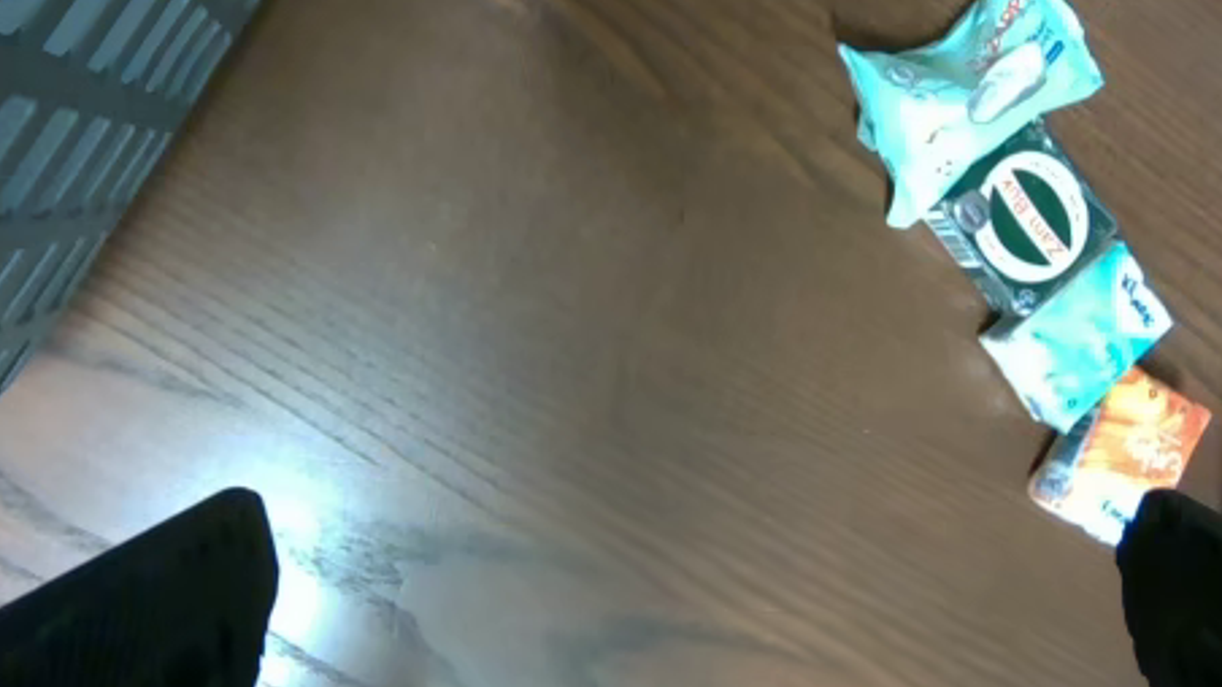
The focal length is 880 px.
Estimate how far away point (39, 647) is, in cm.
6.6
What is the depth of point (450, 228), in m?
0.343
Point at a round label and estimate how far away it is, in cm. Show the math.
Pixel: (1036, 231)
Edges: (1032, 152), (1032, 282)
Size in the image = 282 − 152 = 130 px
Actual size ≈ 5.6 cm
Distance = focal length × actual size / size in the image = 880 × 5.6 / 130 = 37.9 cm
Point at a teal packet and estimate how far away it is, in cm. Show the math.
Pixel: (950, 96)
Edges: (864, 143), (1076, 19)
Size in the image = √((1076 − 864)² + (143 − 19)²) = 246 px
Actual size ≈ 10.6 cm
Distance = focal length × actual size / size in the image = 880 × 10.6 / 246 = 37.9 cm
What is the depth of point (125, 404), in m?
0.315
